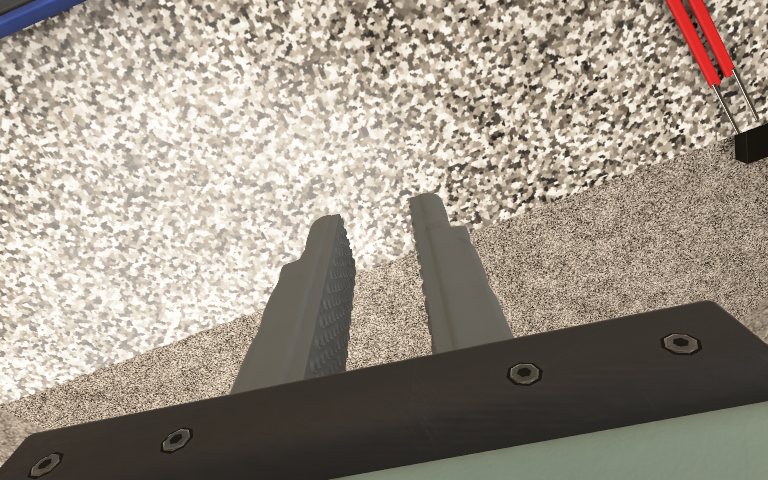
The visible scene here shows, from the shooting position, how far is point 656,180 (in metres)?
1.20

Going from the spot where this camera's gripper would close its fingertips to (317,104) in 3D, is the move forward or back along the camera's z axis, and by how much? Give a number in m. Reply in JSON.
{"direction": "forward", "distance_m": 0.167}

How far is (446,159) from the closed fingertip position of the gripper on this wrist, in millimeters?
207

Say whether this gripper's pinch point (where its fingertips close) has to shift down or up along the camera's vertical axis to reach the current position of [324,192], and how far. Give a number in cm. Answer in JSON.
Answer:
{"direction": "up", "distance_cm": 3.5}

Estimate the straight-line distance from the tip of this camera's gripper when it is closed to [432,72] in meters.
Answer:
0.20

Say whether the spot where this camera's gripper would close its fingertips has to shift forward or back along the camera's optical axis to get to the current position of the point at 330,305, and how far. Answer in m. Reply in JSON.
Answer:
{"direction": "back", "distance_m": 0.055}

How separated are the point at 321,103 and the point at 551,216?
0.98 meters

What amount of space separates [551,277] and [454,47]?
1.05m

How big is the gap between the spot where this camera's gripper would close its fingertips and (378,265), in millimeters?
230

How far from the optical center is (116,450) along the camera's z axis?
0.237ft

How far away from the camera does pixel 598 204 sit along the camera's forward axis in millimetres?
1211

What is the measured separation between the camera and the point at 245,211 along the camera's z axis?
38.4cm

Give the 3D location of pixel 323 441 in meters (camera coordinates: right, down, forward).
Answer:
(-0.008, 0.026, 0.064)

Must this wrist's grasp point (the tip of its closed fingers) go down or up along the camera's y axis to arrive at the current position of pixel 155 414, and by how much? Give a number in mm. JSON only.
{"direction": "down", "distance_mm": 30}

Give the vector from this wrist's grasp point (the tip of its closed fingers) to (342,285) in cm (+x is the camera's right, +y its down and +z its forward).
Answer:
(-1.2, 1.6, -3.3)

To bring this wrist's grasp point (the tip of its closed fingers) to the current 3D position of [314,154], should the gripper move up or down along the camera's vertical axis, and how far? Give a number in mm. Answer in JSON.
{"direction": "up", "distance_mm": 62}

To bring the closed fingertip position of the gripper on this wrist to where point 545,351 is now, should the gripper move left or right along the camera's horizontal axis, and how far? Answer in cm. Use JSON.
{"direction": "right", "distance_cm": 2.4}

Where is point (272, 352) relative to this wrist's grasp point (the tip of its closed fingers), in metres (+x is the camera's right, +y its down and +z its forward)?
(-0.023, 0.026, -0.080)

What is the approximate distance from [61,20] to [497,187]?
0.32m

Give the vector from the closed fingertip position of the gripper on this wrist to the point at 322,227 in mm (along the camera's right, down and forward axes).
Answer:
(-20, -2, -16)
